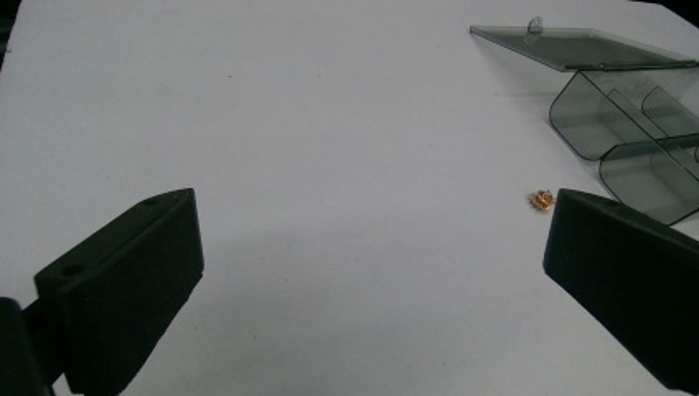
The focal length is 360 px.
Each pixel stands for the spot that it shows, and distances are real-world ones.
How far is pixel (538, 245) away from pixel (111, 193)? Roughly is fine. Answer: about 24 centimeters
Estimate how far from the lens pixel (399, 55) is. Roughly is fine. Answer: about 31 centimeters
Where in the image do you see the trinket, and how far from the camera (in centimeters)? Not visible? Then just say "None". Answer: (543, 198), 24 centimeters
